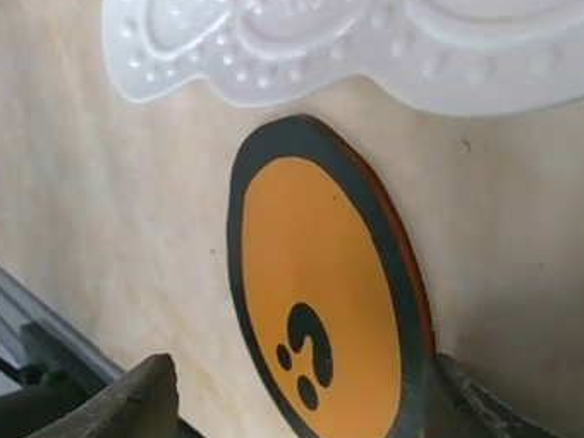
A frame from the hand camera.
Q: the depth at the point at <509, 169> (cm)? No need to be exact. Write numbers in words.
A: twelve centimetres
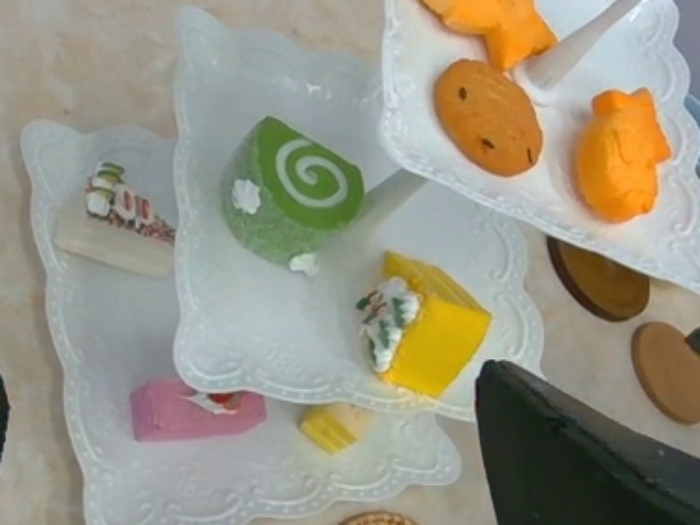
Q: the depth at the point at <537, 339> (cm)? No need to be exact. Write numbers in words.
A: forty-two centimetres
